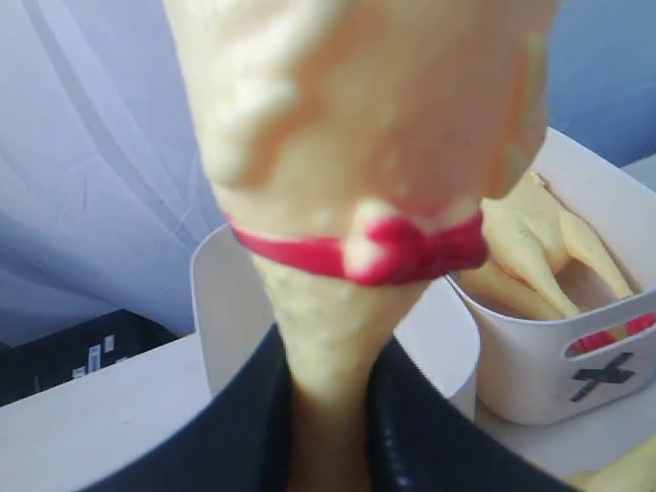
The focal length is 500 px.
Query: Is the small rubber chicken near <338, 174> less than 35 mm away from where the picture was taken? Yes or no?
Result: no
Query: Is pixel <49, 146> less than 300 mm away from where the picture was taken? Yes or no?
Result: no
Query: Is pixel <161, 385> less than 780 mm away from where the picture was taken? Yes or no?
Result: yes
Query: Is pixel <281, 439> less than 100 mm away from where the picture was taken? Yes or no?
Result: yes
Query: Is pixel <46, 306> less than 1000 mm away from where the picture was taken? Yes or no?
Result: yes
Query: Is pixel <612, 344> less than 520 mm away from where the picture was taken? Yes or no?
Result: yes
